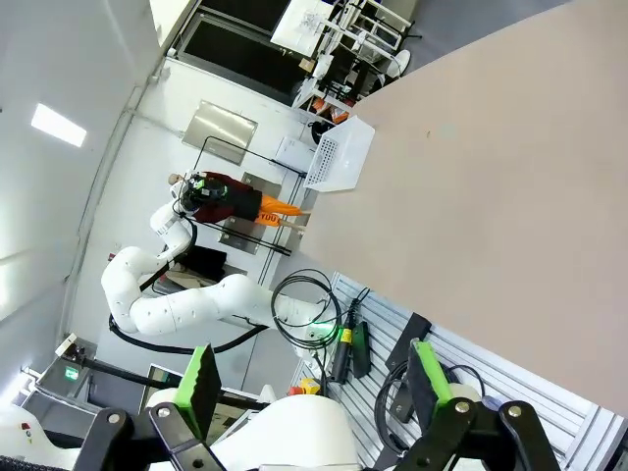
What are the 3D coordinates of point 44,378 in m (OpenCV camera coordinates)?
(-3.087, 1.488, 3.028)

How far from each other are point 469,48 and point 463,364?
0.675 m

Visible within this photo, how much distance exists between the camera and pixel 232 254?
4307 millimetres

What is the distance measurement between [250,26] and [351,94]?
7.677 ft

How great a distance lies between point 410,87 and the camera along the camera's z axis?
87.3 cm

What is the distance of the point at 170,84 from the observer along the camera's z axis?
3949 millimetres

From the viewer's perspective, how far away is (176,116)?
13.199 ft

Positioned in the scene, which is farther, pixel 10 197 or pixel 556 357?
pixel 10 197

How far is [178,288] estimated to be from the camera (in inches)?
159.01

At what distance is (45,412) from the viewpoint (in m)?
2.592

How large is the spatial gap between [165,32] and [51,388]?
4.433 metres

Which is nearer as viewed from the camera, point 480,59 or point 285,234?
point 480,59

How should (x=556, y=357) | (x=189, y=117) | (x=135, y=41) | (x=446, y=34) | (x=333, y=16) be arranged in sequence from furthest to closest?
(x=189, y=117), (x=333, y=16), (x=135, y=41), (x=446, y=34), (x=556, y=357)

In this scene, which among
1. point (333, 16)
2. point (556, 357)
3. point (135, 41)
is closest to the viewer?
point (556, 357)

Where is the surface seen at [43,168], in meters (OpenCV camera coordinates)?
(-2.157, -0.635, 2.197)

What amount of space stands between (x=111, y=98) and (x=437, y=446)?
12.891 feet

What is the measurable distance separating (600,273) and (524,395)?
262mm

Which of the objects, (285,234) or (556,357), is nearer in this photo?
(556,357)

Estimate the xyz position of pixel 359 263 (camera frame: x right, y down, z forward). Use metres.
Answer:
(0.104, 0.036, 0.824)

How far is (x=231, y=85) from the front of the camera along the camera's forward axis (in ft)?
13.687

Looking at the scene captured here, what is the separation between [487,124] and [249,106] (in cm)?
420.3

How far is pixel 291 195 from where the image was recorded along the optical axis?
4.512 meters

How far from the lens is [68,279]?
3.556 meters
